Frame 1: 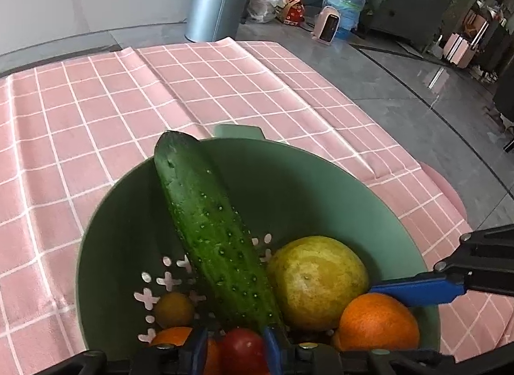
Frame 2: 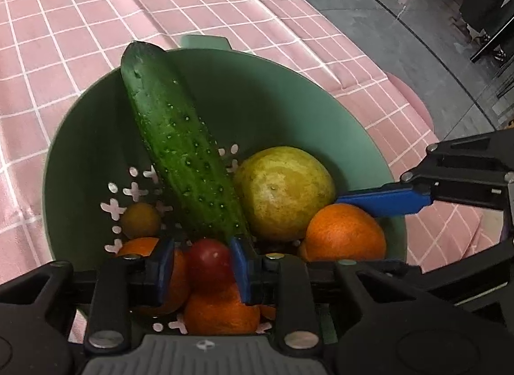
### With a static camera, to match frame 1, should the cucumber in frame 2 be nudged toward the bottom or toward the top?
Toward the bottom

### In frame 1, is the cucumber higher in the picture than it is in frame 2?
No

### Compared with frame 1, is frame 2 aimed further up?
No

